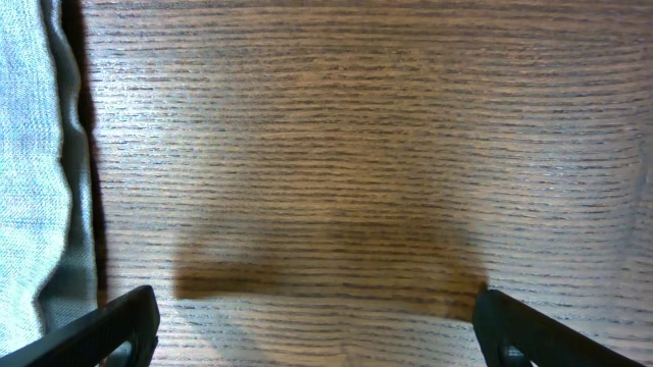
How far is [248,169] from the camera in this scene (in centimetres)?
9.4

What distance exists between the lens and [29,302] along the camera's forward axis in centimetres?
10.5

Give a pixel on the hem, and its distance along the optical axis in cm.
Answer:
[42,153], 9.5 cm

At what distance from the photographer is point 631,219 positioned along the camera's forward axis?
0.09 m

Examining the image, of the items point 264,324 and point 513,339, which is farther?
point 264,324

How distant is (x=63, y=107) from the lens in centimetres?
9.3

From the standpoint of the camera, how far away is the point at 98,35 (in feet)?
0.29

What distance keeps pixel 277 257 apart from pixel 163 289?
0.126ft

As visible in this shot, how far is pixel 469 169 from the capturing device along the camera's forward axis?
0.09 metres

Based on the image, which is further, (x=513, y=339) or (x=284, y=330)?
(x=284, y=330)

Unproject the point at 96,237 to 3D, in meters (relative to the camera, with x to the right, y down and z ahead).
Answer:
(-0.070, 0.017, 0.102)

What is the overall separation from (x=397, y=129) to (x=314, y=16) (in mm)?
36

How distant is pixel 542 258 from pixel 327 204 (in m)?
0.06

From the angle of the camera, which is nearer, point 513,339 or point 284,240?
point 513,339

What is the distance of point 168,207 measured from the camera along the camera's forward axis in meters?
0.10

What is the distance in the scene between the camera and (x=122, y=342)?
0.08m

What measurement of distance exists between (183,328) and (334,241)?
0.06 metres

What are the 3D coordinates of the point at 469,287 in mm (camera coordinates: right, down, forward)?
(43, 31, 97)
